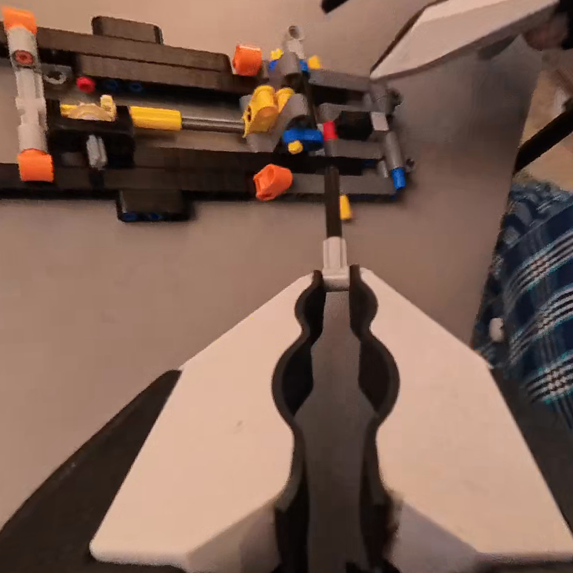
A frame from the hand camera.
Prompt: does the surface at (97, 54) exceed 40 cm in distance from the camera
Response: No.

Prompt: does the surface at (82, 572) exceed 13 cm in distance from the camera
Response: No.

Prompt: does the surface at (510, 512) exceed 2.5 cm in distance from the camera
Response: Yes.

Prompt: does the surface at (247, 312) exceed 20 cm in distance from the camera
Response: No.

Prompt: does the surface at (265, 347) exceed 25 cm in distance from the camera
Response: No.

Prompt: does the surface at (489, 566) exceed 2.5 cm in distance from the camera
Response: Yes.

